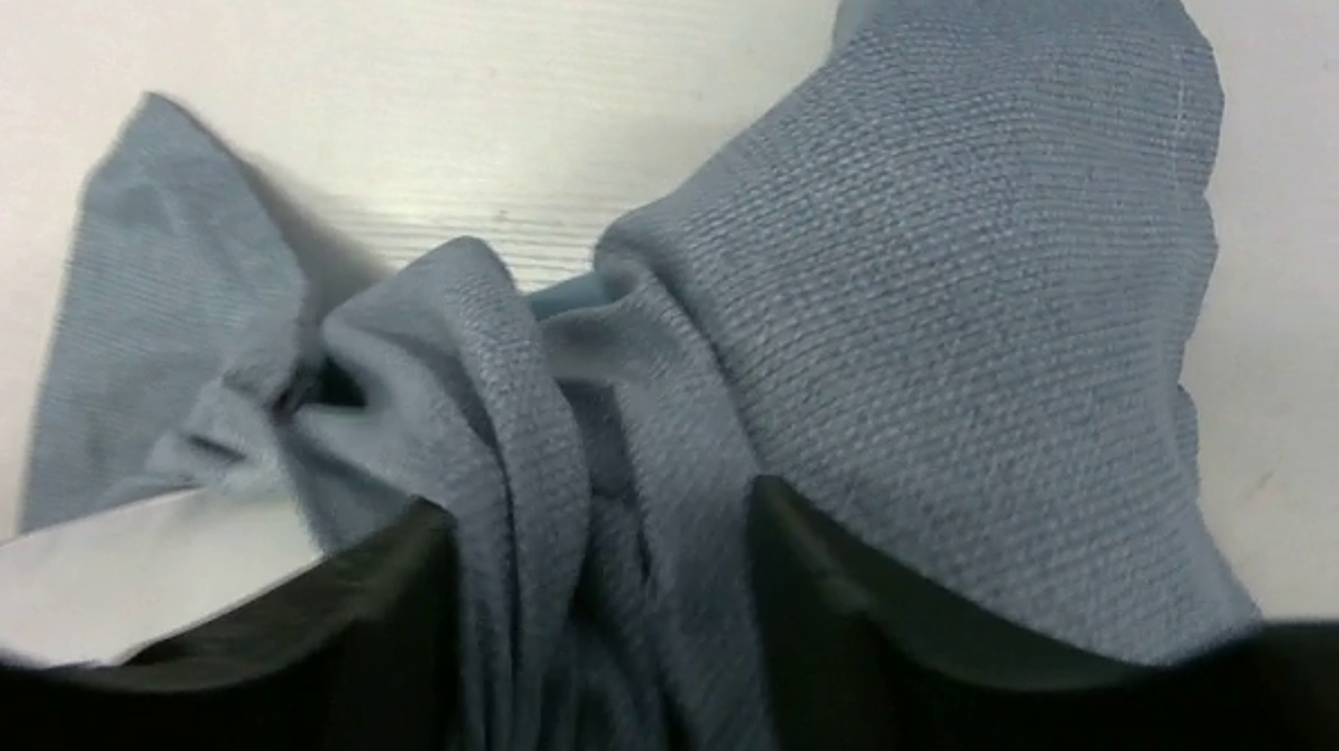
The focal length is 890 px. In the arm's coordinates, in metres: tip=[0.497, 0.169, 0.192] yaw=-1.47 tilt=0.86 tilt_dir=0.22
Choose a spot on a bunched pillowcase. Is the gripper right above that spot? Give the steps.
Bunched pillowcase: pixel (958, 281)
Going straight down, the gripper lands at: (618, 460)
Error right in the image ≈ 0.069 m
Error up in the image ≈ 0.036 m
Image right, in the arm's axes = (cos(yaw), sin(yaw)) = (cos(-1.47), sin(-1.47)) = (0.101, -0.995)
Image up, in the arm's axes = (-sin(yaw), cos(yaw)) = (0.995, 0.101)
Move = error right * image right + error up * image up = 0.069 * (0.101, -0.995) + 0.036 * (0.995, 0.101) = (0.043, -0.065) m
Goal = tip + move = (0.497, 0.169) + (0.043, -0.065) = (0.540, 0.104) m
Length of the move = sqrt(0.043^2 + (-0.065)^2) = 0.078 m
Lined up (within 0.02 m)? 0.078 >= 0.02, so no
